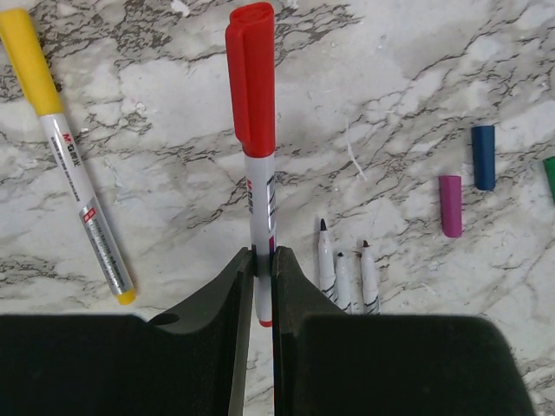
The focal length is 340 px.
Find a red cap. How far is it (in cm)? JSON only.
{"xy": [249, 32], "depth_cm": 8.3}
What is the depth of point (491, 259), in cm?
24.3
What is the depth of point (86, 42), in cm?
15.4
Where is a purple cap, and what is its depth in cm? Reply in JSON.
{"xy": [449, 182], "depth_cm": 20.8}
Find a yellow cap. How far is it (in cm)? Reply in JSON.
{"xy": [18, 35], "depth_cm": 13.9}
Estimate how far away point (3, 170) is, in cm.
15.8
